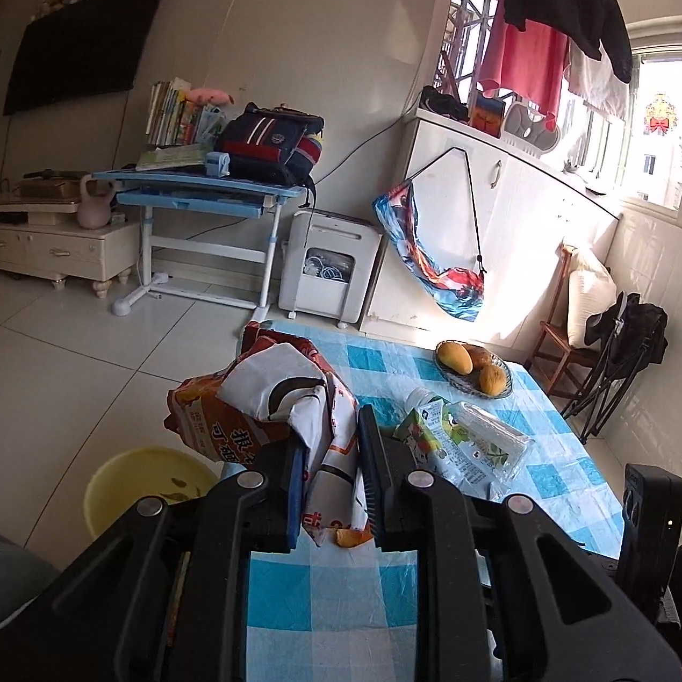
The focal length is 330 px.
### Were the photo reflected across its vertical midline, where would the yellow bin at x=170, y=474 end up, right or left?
right

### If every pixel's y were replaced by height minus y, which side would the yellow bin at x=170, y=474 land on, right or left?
left

